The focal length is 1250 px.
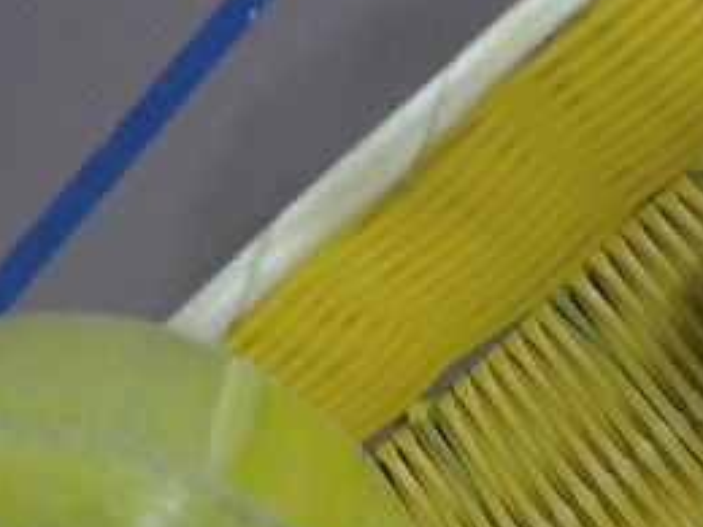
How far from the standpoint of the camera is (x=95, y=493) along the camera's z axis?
0.10 m

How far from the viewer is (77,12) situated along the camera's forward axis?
14.34 inches

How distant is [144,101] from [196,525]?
265mm

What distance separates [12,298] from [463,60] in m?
0.18

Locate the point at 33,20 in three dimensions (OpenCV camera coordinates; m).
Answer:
(-0.096, -0.073, 0.367)

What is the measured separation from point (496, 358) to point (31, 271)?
137 millimetres

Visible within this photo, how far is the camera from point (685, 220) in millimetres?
314

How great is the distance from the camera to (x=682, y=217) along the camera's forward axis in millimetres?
314

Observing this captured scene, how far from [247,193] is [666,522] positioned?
0.14 meters

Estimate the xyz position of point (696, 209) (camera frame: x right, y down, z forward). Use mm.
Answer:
(85, -14, 313)

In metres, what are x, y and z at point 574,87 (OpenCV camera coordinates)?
(0.045, -0.036, 0.254)

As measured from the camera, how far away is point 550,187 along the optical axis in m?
0.28

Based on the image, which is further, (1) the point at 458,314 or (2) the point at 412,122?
(1) the point at 458,314

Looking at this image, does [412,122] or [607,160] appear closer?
[412,122]

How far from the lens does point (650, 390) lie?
315 millimetres

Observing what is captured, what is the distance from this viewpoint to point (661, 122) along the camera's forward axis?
286mm

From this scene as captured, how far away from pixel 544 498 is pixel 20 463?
230 mm

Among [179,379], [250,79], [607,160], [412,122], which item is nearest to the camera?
[179,379]

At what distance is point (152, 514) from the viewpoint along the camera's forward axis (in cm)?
10.6

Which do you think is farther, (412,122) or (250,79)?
(250,79)

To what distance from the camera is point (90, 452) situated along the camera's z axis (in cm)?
10.7

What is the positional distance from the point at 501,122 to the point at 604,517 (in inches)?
4.59

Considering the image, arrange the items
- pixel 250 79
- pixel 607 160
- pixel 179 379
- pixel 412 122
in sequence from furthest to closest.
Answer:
1. pixel 250 79
2. pixel 607 160
3. pixel 412 122
4. pixel 179 379
